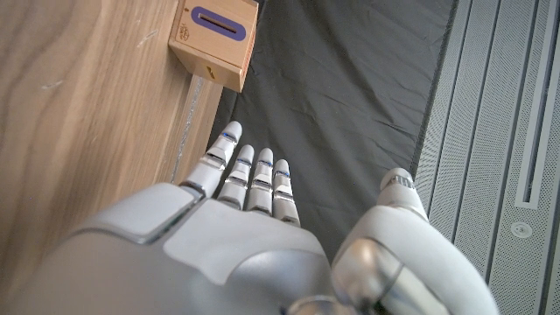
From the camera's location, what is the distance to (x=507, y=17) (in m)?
1.43

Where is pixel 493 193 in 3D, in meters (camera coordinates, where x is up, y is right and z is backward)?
(-0.184, 1.420, -1.313)

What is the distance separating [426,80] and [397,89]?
15.7cm

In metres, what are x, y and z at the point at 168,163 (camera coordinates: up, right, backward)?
(0.002, -0.196, -0.331)

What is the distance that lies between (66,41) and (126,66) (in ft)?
0.19

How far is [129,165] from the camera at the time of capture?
0.22 metres

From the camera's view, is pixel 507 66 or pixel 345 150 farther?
pixel 507 66

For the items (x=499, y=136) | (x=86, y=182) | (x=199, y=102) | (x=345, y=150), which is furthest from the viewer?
(x=499, y=136)

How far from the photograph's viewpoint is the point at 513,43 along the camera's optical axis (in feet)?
4.72

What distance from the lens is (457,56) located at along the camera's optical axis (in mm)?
1539

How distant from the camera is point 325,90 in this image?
29.54 inches

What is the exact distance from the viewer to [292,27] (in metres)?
0.72

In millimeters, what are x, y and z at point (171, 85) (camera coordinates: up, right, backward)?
(103, -158, -274)

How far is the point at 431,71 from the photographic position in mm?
859

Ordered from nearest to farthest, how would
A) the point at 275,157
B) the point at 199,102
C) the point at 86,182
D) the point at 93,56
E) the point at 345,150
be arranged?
the point at 93,56 < the point at 86,182 < the point at 199,102 < the point at 275,157 < the point at 345,150

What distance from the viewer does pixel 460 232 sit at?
136.3cm

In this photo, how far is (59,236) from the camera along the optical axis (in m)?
0.15

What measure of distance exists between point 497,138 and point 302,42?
1.61 metres

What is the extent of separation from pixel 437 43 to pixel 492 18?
1132 millimetres

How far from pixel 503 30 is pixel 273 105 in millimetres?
1935

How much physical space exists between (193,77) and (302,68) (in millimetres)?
480

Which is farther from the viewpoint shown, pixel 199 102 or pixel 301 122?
pixel 301 122
